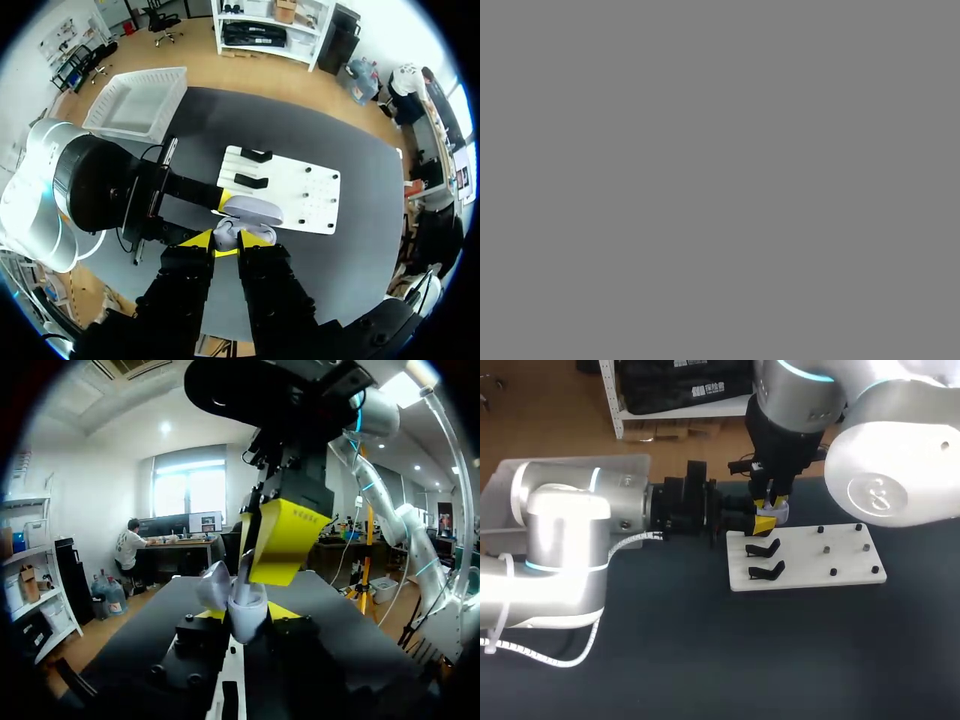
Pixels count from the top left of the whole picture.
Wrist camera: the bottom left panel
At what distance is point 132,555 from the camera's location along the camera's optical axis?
1.855 metres

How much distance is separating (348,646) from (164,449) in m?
3.495

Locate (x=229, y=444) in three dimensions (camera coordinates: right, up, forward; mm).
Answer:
(-327, 1890, 2580)

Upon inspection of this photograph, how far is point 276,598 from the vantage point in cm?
49.9

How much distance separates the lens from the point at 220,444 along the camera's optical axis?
2588 mm

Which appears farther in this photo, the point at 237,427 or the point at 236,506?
the point at 236,506

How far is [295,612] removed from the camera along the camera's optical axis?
0.400 metres

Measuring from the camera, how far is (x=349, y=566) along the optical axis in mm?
1553

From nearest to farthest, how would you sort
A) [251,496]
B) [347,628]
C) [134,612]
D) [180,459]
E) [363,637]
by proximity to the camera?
[251,496] → [363,637] → [347,628] → [134,612] → [180,459]

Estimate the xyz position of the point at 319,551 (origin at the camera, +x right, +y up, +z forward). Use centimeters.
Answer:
(80.0, -8.3, 162.4)

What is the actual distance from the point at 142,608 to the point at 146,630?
131 millimetres

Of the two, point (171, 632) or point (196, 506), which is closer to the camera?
point (171, 632)

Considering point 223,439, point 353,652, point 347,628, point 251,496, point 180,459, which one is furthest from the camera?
point 180,459

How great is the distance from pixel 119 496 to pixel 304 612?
311.6 cm

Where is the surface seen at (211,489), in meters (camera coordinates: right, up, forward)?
(-0.655, 1.009, 2.781)

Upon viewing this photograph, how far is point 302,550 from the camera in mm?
63

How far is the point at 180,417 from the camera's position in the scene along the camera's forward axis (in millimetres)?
1598

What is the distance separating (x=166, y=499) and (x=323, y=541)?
285.5cm

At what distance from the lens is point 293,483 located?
5.3cm

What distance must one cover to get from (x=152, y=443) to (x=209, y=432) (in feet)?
3.589

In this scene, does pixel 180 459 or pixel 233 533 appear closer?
pixel 233 533

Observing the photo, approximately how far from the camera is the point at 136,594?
1.873 metres

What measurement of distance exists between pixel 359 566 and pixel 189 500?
294.4 cm
